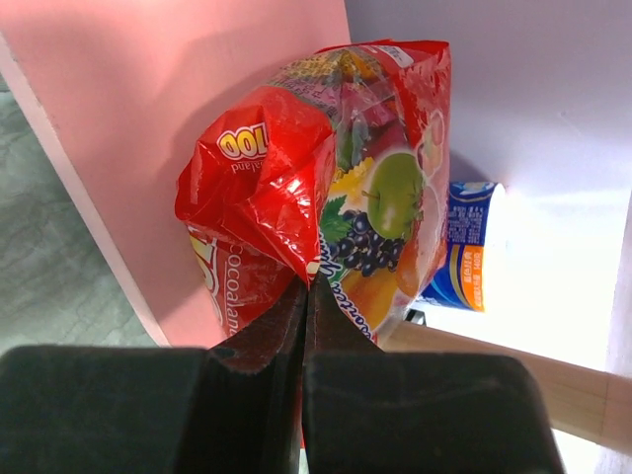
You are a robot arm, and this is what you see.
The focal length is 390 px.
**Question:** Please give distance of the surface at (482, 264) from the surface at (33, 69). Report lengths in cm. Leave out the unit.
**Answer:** 25.9

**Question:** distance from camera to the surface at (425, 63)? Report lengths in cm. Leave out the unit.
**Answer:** 17.2

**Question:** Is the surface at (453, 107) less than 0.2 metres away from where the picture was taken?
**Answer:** No.

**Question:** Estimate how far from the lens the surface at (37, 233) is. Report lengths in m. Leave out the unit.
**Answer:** 0.143

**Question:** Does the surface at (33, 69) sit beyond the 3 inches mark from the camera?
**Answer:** Yes.

